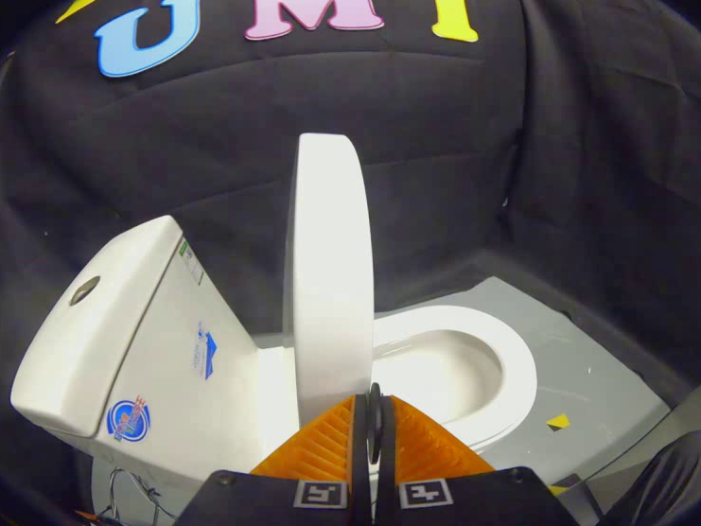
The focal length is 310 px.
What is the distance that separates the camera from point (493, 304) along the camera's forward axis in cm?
110.5

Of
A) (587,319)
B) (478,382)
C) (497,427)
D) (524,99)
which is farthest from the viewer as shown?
(587,319)

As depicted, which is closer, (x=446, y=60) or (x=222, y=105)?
(x=222, y=105)

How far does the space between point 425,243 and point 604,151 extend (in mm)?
731

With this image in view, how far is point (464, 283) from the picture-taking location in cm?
115.2

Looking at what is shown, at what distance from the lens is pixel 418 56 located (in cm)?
63.0

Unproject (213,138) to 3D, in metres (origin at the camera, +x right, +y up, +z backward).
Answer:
(-0.319, 0.330, -0.612)

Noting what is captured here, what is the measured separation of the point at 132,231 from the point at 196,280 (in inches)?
5.16

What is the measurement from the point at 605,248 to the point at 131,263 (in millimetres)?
1235

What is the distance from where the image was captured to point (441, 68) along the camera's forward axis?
66.6cm

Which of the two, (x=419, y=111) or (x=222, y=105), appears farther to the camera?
(x=419, y=111)

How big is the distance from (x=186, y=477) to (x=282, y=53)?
854 mm

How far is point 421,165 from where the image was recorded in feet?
2.73

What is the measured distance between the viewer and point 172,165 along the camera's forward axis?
61.0 centimetres

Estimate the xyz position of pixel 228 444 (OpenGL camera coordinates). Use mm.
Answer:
(-146, -235, -278)

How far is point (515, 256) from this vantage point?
1158 mm

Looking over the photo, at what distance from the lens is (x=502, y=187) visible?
1.00 meters

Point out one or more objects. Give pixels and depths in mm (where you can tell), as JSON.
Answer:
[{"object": "small yellow marker", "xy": [558, 420], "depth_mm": 650}, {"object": "grey floor", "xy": [602, 378], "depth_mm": 725}, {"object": "seat ring", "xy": [506, 378]}, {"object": "white lid", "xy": [326, 273]}, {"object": "person", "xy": [667, 481]}]
